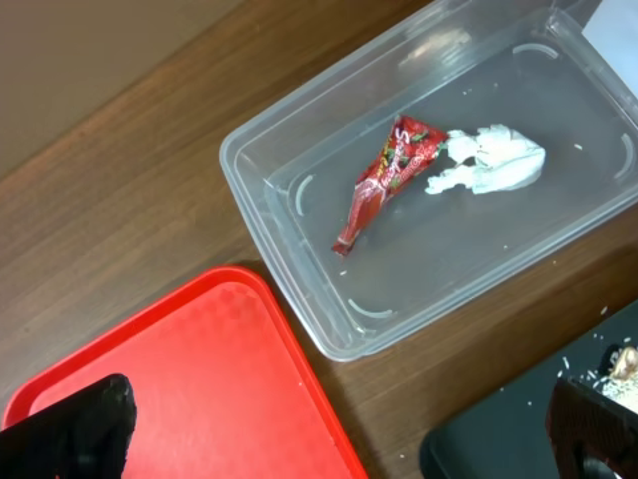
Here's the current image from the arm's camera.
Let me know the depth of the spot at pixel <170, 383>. approximately 405 mm
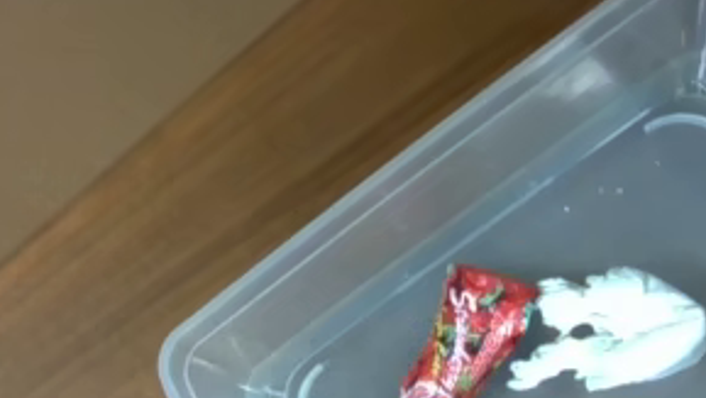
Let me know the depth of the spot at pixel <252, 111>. approximately 526 mm
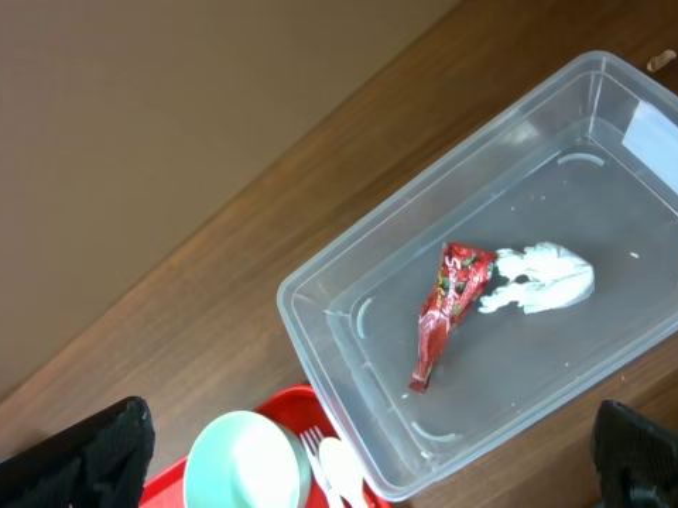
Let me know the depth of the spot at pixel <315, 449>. approximately 424 mm
